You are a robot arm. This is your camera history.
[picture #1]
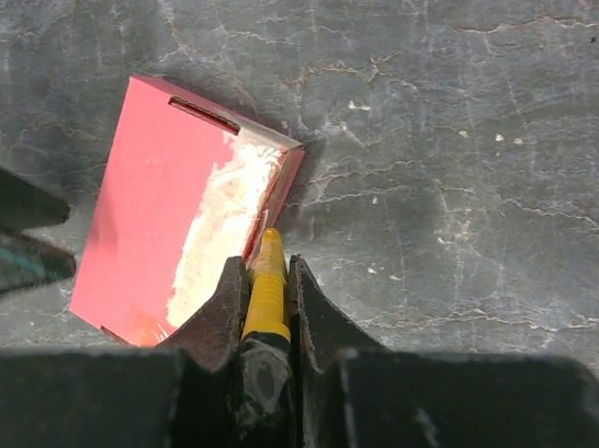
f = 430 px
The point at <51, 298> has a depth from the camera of 25.6 cm.
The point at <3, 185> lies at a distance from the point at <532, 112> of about 24.2 cm.
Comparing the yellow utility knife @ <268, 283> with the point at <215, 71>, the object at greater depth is the point at <215, 71>.
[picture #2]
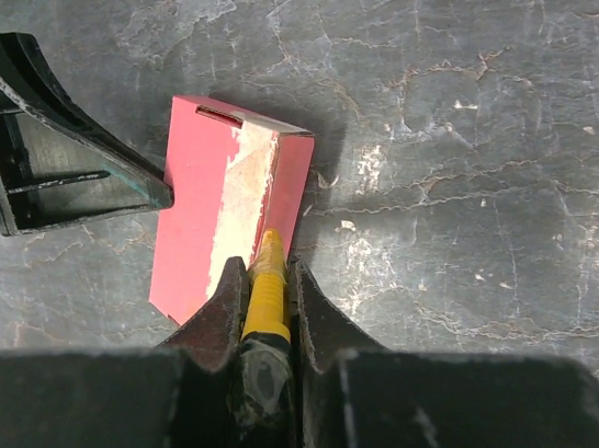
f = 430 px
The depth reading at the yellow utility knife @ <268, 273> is 12.4 cm.
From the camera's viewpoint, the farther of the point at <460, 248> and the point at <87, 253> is the point at <87, 253>.
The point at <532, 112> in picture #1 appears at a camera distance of 17.0 cm.
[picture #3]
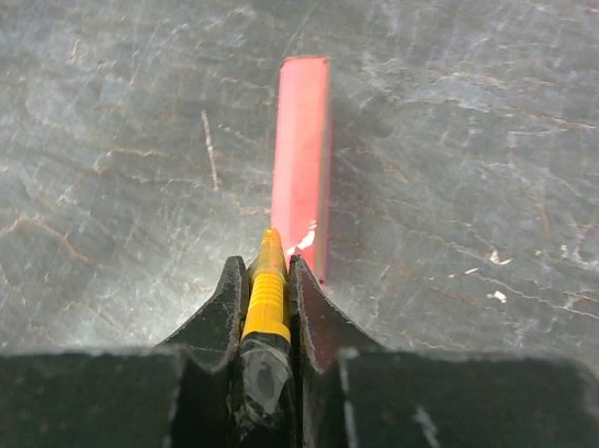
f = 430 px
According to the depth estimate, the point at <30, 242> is 34.2 cm from the camera.
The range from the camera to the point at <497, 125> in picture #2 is 17.7 cm.
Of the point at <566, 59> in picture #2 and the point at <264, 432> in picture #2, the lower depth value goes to the point at <264, 432> in picture #2.
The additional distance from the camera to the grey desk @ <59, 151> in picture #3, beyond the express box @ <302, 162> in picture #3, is 12.3 cm.
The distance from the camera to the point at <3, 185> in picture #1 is 20.5 cm.
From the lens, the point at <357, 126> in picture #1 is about 18.8 cm away.
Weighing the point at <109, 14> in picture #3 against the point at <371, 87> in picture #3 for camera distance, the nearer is the point at <371, 87> in picture #3.
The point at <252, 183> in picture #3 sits 32.3 cm from the camera.
